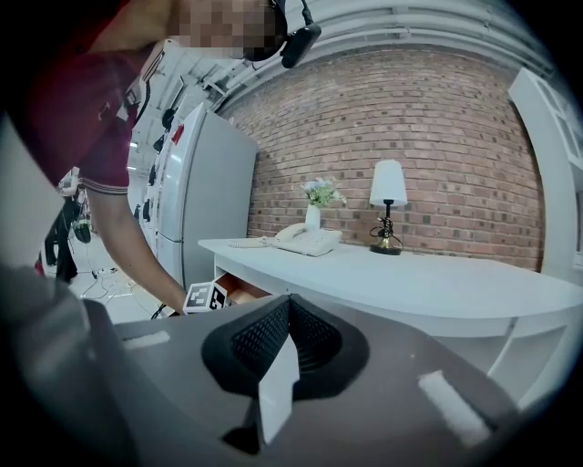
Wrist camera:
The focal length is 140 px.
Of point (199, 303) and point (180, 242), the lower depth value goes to point (199, 303).
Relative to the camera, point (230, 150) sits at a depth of 0.834 m.
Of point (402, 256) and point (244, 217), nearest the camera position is point (402, 256).
